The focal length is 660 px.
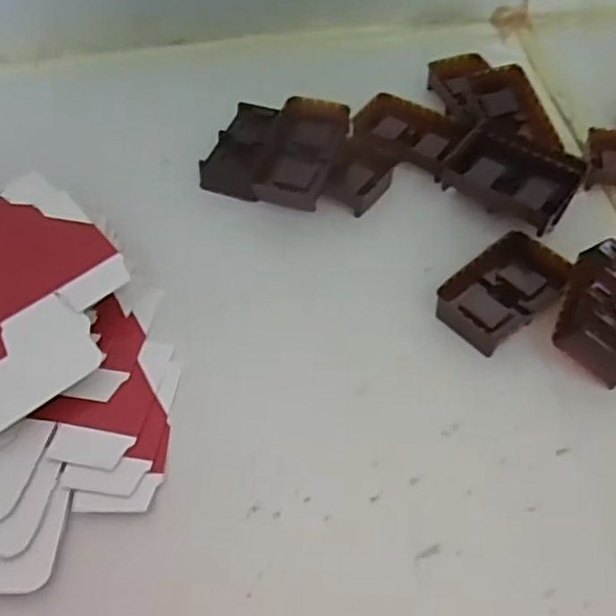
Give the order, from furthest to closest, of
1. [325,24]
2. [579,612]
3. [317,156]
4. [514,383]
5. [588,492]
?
[325,24]
[317,156]
[514,383]
[588,492]
[579,612]

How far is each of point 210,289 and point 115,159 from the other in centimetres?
17.7

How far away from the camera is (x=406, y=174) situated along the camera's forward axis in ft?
1.826

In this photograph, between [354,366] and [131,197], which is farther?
[131,197]

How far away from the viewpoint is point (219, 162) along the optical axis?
0.566 m

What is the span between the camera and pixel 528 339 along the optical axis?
0.463 meters

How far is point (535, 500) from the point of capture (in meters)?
0.393

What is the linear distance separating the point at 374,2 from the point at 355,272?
36.5 centimetres

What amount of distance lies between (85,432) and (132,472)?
0.043 m

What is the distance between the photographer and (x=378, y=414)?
433 millimetres

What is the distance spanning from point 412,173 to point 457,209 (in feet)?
0.167

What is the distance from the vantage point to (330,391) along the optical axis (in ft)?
1.454

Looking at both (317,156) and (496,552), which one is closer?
(496,552)

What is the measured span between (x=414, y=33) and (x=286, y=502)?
52.0 centimetres

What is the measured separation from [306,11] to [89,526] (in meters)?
0.565

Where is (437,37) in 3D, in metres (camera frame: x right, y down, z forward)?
(0.136, -0.285, 0.694)

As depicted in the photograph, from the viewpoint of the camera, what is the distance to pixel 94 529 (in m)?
0.385

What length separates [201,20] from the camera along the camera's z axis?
70.5cm

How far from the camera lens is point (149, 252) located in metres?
0.519

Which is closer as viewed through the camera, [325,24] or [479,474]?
[479,474]

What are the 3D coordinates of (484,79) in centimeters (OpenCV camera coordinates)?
(15.4, -19.9, 57.3)

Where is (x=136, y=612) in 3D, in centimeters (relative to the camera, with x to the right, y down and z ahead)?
(-9.4, 16.7, 36.0)

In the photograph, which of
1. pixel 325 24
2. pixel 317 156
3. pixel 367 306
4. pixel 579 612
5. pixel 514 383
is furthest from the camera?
pixel 325 24
